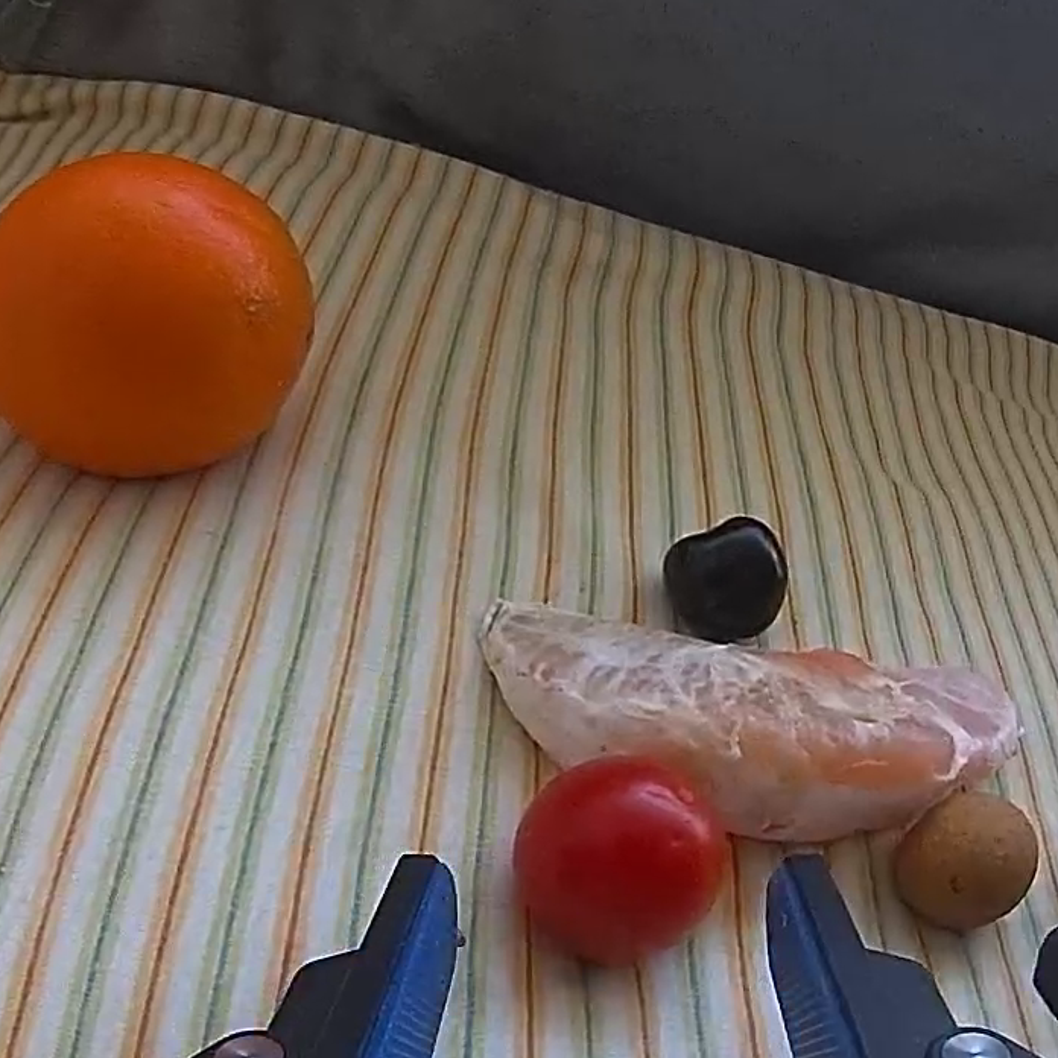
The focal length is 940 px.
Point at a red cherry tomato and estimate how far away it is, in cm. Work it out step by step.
Pixel: (619, 858)
Edge pixels: (519, 903), (716, 814)
Apparent span = √((716 - 519)² + (903 - 814)²) = 216 px
Actual span ≈ 3.2 cm
Depth = focal length × actual span / apparent span = 940 × 3.2 / 216 = 13.9 cm
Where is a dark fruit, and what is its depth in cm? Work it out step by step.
Pixel: (727, 578)
Edge pixels: (662, 579), (788, 579)
Apparent span = 788 - 662 = 126 px
Actual span ≈ 2.5 cm
Depth = focal length × actual span / apparent span = 940 × 2.5 / 126 = 18.7 cm
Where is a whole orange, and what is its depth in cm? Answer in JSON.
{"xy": [140, 313], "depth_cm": 14.0}
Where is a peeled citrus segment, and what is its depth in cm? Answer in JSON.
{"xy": [756, 728], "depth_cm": 14.6}
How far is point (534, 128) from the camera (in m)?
0.27
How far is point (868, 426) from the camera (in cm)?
26.0
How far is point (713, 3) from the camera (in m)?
0.23
